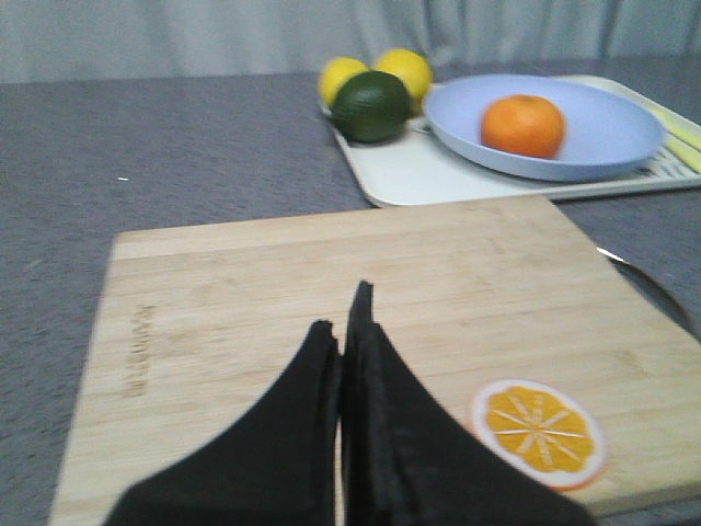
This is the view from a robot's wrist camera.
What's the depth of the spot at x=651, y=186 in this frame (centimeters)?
Roughly 46.4 centimetres.
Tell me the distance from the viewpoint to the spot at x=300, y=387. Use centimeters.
Roughly 9.0 centimetres from the viewpoint.
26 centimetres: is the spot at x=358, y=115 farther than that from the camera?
yes
